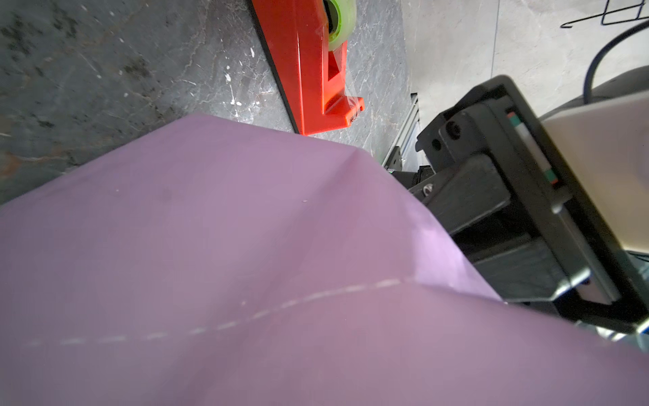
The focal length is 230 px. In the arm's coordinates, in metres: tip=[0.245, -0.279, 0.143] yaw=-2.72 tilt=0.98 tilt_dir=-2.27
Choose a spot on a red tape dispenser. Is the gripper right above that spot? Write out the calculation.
Red tape dispenser: at (302, 70)
Where the gripper would land: (178, 254)
Gap right in the picture ~ 0.095 m
Gap up in the picture ~ 0.146 m
Picture right, in the arm's axes = (cos(yaw), sin(yaw)) = (cos(-2.72), sin(-2.72)) = (-0.912, -0.409)
Picture up, in the arm's axes = (-sin(yaw), cos(yaw)) = (0.409, -0.912)
Move = gap right * picture right + gap up * picture up = 0.095 * (-0.912, -0.409) + 0.146 * (0.409, -0.912) = (-0.027, -0.172) m
Target = tip + move = (0.245, -0.279) + (-0.027, -0.172) = (0.218, -0.451) m
Distance to move = sqrt((-0.027)**2 + (-0.172)**2) = 0.174 m
Lined up (within 0.02 m)? 0.174 >= 0.02, so no
